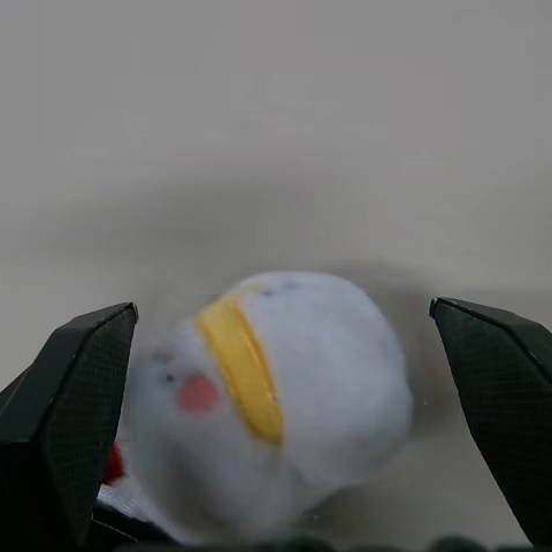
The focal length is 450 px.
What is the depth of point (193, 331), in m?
0.10
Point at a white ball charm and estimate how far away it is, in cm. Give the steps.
Pixel: (275, 404)
Endpoints: (130, 501), (387, 320)
Span in pixels = sqrt((387 - 130)^2 + (501 - 320)^2) = 314 px
True span: about 6.5 cm
Distance from the camera = focal length * true span / span in pixels = 450 * 6.5 / 314 = 9.3 cm
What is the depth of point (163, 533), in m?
0.09
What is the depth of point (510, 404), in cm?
7.5
